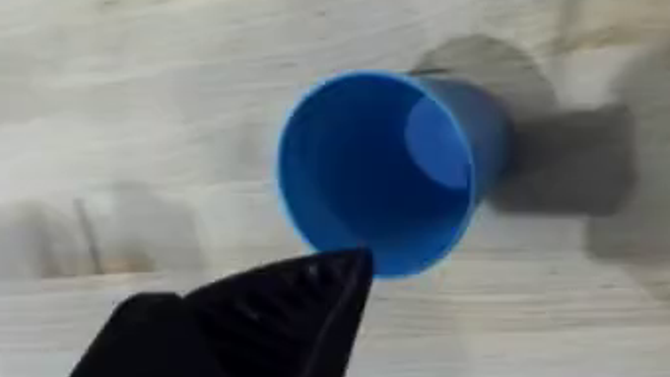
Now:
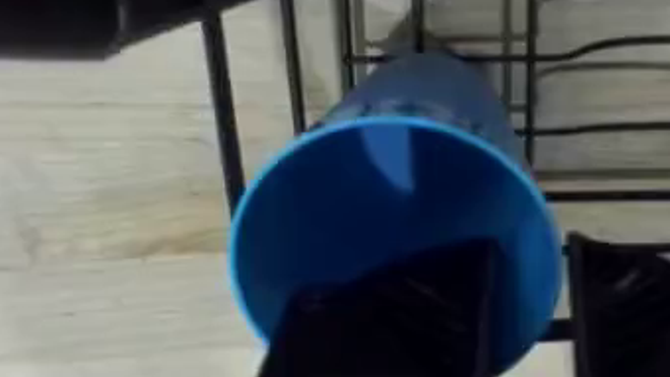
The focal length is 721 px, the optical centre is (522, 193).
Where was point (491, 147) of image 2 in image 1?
moved
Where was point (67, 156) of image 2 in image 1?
out of view
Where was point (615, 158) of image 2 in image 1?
out of view
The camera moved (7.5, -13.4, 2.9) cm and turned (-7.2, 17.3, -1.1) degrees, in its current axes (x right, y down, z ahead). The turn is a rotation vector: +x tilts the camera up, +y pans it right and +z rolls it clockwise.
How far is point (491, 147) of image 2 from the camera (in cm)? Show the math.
Match in image 1: it moved, so can't triangulate
Estimated depth: about 17.7 cm
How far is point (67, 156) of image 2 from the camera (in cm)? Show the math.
Match in image 1: out of view, so can't triangulate
Estimated depth: about 27.3 cm
